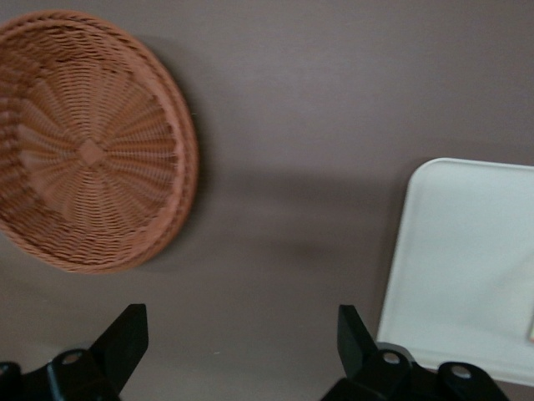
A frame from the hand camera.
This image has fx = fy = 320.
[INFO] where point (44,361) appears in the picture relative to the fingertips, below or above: below
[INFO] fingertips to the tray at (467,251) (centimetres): 32.3
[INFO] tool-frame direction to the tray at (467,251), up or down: down
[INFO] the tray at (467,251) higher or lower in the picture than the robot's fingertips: higher
